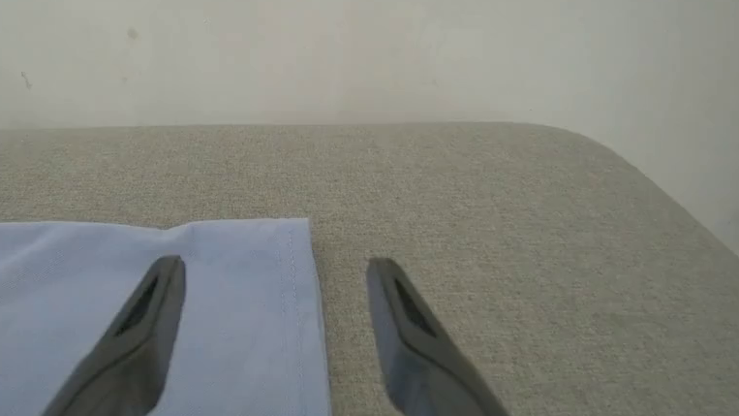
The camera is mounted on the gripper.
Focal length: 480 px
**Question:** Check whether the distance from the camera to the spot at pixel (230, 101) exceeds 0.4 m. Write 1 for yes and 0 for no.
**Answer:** 1

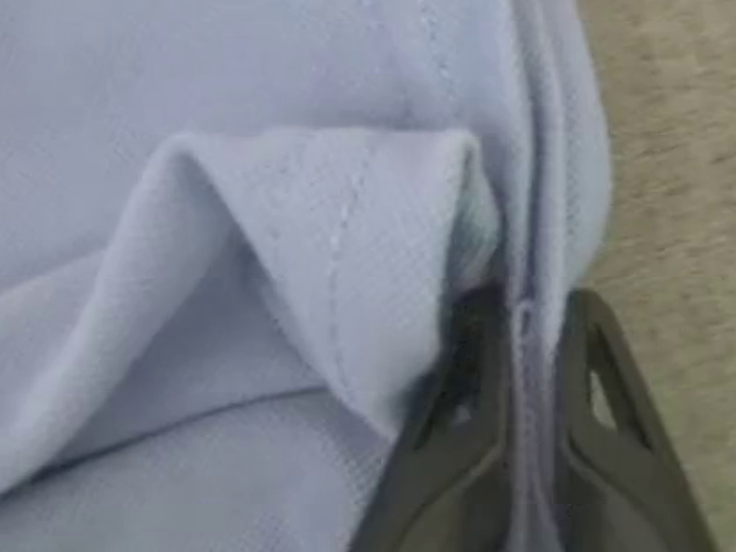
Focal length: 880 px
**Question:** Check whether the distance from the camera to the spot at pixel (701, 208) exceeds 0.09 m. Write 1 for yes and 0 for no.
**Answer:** 1

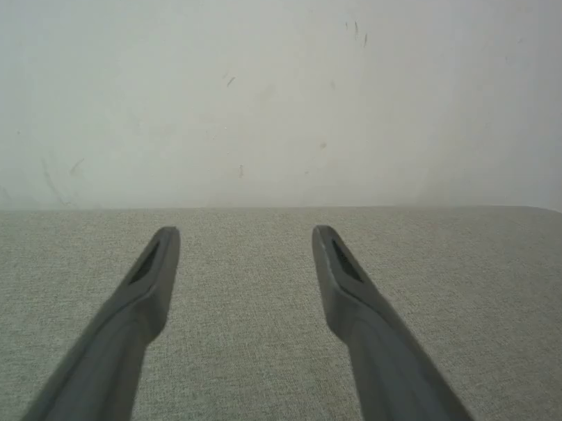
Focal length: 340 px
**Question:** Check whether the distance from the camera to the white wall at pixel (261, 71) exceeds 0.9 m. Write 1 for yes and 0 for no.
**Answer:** 0

